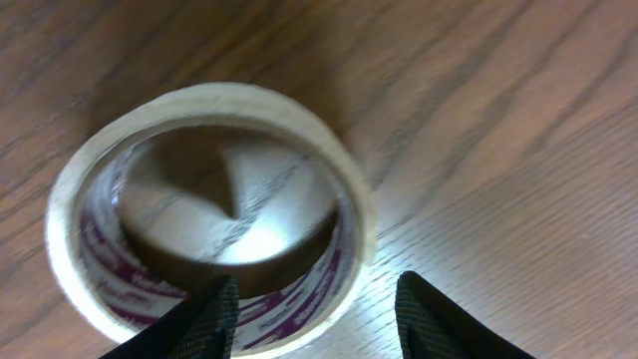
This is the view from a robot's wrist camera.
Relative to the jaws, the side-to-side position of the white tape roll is 6 centimeters left.
